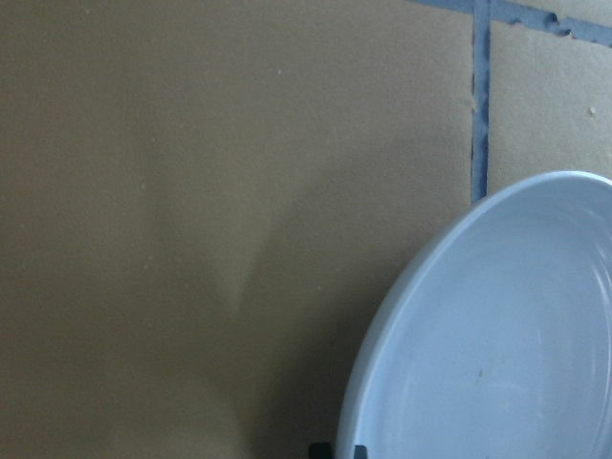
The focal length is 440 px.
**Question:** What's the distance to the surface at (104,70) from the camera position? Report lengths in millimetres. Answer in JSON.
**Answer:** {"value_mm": 136}

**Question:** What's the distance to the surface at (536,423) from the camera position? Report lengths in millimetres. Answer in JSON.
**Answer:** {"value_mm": 214}

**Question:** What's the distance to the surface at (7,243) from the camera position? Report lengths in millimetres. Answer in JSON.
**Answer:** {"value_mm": 129}

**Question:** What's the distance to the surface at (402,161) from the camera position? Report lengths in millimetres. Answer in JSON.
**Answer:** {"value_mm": 185}

